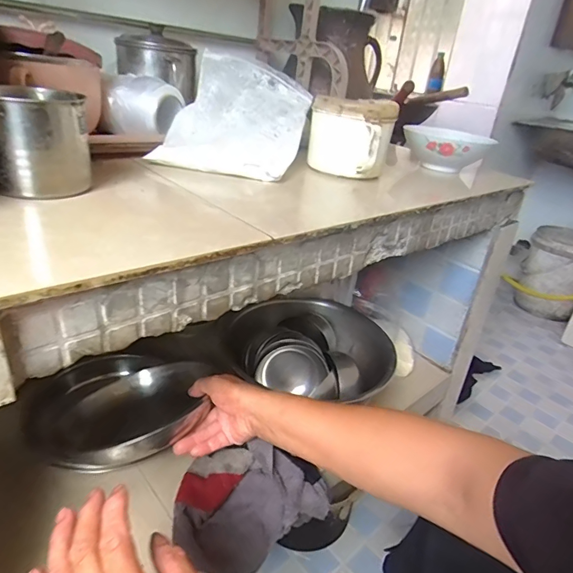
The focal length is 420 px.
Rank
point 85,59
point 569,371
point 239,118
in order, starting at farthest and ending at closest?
point 569,371 → point 239,118 → point 85,59

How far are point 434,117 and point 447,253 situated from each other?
4.041ft

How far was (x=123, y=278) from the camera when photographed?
28.0 centimetres

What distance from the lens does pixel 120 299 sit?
296 millimetres

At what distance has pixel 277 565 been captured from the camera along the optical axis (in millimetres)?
851

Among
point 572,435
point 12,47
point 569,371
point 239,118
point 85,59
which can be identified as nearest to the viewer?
point 12,47

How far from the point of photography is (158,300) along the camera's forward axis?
31.8 centimetres

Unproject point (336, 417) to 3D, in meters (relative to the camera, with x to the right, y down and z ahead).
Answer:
(0.053, 0.137, 0.439)

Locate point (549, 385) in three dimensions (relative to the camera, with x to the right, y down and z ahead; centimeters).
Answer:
(93.6, 35.4, 149.6)

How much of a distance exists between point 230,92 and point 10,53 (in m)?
0.26

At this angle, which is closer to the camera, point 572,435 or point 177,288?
point 177,288

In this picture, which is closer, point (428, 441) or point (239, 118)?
point (428, 441)

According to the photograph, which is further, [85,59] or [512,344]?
[512,344]

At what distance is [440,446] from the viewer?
0.38m

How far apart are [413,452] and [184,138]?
45.7cm

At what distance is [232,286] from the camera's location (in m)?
0.36

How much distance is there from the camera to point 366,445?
16.15 inches

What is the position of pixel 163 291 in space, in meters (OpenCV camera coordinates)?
(-0.093, 0.004, 0.318)

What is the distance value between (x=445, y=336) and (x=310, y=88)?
0.55m

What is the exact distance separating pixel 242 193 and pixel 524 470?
0.40 meters

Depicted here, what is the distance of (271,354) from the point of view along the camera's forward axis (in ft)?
2.09

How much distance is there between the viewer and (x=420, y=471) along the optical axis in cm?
38.1

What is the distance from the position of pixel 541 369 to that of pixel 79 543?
5.542ft
